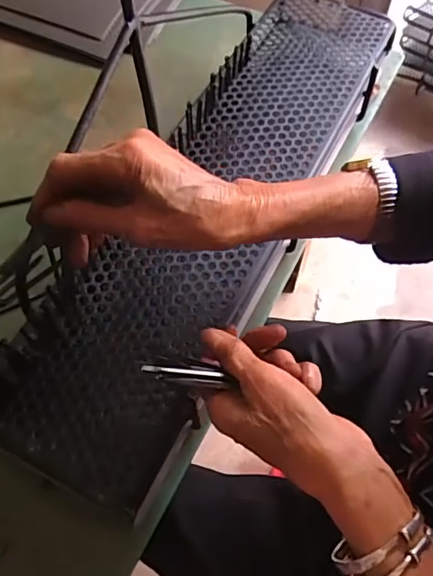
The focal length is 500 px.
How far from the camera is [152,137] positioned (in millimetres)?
311

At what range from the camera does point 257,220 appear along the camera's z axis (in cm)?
33.4

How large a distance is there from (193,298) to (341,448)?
18.6cm

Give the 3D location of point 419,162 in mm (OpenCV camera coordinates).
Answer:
(152, -94, 383)

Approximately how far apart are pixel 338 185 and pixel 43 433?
274 mm

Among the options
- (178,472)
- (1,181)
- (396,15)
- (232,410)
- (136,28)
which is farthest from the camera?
(396,15)

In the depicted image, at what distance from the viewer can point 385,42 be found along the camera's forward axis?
58.5cm

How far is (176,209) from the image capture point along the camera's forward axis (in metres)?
0.306

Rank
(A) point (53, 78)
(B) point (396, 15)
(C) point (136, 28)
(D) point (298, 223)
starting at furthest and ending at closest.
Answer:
(B) point (396, 15), (A) point (53, 78), (C) point (136, 28), (D) point (298, 223)

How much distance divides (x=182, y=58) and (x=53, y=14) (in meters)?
0.366

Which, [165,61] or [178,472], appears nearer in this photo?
[178,472]

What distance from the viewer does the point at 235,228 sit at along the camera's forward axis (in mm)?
328

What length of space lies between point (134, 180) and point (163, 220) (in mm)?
29

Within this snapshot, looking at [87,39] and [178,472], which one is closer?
[178,472]

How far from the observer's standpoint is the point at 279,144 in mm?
506

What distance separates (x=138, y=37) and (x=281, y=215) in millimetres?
184

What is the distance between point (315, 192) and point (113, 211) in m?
0.137

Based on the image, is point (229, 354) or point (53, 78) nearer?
point (229, 354)

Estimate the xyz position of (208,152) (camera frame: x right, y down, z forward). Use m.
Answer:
(-0.008, -0.134, 0.502)

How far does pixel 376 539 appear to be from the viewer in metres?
0.254

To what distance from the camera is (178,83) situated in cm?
73.9

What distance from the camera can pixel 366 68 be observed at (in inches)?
22.29

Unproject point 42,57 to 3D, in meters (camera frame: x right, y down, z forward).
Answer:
(-0.249, -0.330, 0.728)
